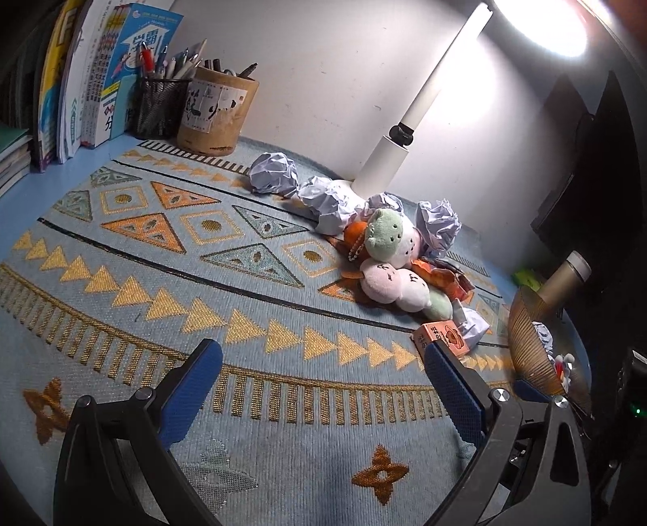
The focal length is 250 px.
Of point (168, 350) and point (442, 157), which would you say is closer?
point (168, 350)

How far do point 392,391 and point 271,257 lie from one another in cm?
14.8

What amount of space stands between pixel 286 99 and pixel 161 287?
1.114 feet

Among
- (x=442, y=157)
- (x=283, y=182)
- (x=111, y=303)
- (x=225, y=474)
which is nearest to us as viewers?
(x=225, y=474)

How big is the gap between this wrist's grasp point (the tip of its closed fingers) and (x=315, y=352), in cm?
4.2

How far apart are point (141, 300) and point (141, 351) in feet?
0.121

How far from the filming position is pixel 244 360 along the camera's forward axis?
0.139m

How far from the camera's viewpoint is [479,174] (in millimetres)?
413

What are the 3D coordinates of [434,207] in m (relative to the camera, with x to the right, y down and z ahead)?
(0.133, -0.073, 0.266)

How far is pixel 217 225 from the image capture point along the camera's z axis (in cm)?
21.0

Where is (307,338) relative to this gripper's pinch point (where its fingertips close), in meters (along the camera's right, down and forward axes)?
(-0.009, 0.013, 0.041)

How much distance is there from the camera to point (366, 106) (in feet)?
1.105

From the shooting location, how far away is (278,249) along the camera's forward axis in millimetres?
225

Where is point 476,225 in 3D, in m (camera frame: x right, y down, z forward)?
(0.365, -0.104, 0.497)

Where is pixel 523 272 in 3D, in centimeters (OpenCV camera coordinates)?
(62.0, 0.9, 57.7)

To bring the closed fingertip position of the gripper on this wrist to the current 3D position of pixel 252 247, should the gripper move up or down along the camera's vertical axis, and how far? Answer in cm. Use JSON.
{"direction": "up", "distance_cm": 5.4}

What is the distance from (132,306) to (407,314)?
0.241 meters

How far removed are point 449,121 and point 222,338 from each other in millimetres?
473

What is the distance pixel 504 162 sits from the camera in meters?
0.386

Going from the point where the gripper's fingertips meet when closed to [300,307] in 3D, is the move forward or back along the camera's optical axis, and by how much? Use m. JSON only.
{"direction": "forward", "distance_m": 0.059}

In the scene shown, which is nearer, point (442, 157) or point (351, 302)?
point (351, 302)

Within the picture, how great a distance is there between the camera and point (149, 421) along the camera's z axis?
4.9 centimetres

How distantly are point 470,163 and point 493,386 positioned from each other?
1.328ft

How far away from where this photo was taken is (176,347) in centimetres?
12.3

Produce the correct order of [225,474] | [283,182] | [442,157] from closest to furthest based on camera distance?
[225,474]
[283,182]
[442,157]

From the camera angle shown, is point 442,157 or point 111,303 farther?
point 442,157

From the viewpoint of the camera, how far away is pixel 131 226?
16.2 centimetres
